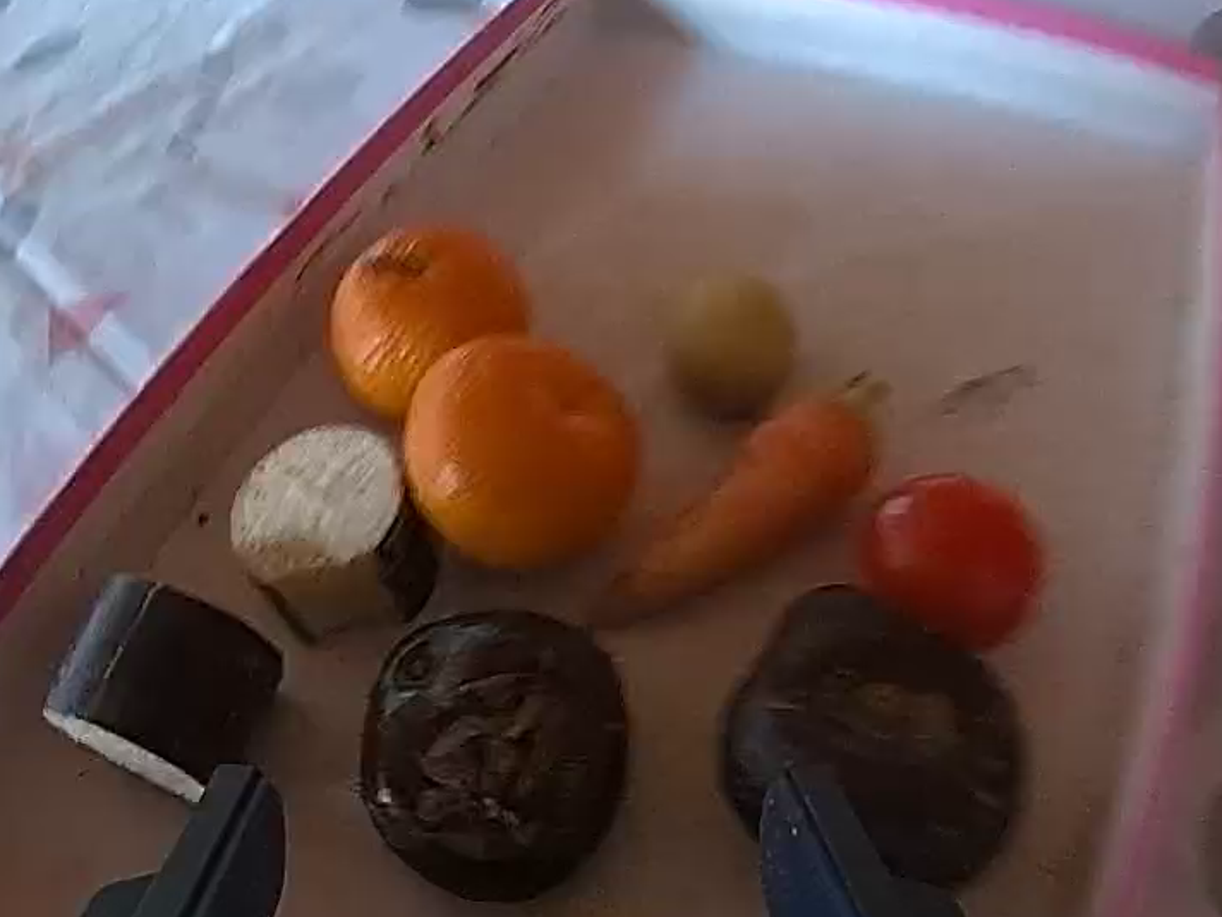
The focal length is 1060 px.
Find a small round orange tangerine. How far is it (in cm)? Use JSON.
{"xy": [519, 447], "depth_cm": 16.7}
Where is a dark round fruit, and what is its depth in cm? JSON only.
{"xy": [500, 718], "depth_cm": 15.0}
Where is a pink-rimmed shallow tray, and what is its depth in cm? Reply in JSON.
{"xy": [986, 191], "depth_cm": 22.8}
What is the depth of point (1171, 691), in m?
0.128
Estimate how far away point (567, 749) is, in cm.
14.7
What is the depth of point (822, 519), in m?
0.176
